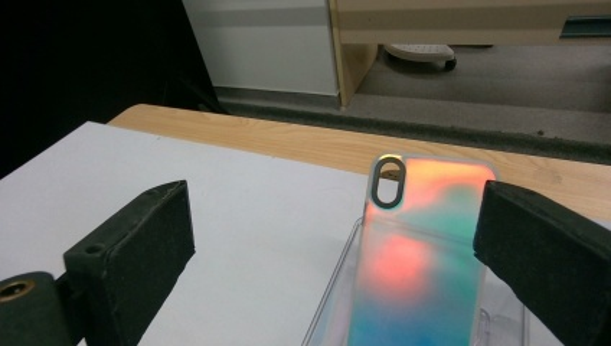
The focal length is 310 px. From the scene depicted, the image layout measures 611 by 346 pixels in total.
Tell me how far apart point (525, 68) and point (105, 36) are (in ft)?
6.16

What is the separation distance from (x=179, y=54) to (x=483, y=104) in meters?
1.40

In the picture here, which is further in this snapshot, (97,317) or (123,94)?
(123,94)

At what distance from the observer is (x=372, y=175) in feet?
0.66

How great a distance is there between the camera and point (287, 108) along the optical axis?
1676 millimetres

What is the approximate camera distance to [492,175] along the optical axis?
0.17 metres

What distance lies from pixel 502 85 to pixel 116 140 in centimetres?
161.9

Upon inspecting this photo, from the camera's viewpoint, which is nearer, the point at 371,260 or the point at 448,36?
the point at 371,260

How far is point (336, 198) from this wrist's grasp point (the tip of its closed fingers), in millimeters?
217

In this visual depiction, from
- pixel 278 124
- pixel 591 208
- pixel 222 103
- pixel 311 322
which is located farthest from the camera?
pixel 222 103

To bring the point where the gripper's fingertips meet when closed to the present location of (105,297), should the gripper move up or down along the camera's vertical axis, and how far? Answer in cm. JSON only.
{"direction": "down", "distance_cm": 1.7}

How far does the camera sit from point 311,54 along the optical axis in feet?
4.70

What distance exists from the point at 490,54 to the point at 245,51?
4.348ft

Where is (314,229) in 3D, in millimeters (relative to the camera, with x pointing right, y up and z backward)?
(10, -56, -303)

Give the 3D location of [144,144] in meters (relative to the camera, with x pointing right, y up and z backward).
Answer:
(-0.243, 0.042, -0.474)

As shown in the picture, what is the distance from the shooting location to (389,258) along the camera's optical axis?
0.19 meters

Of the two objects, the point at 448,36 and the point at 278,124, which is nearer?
the point at 278,124

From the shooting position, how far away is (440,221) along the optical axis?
181 millimetres

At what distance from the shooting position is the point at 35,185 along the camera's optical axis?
44.5 centimetres

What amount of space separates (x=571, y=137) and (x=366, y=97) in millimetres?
855

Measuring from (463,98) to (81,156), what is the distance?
1.49 meters

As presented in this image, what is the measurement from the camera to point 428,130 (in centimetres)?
134.2

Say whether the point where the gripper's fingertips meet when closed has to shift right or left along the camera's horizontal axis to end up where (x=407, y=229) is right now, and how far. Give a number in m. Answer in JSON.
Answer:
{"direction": "right", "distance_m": 0.053}

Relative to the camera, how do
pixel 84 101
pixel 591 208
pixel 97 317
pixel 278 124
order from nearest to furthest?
pixel 97 317
pixel 591 208
pixel 278 124
pixel 84 101

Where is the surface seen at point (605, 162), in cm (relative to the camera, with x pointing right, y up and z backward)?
(103.7, 3.5, -107.1)

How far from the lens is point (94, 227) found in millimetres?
361

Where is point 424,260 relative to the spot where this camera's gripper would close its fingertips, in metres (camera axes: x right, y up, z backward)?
(0.062, -0.045, -0.071)
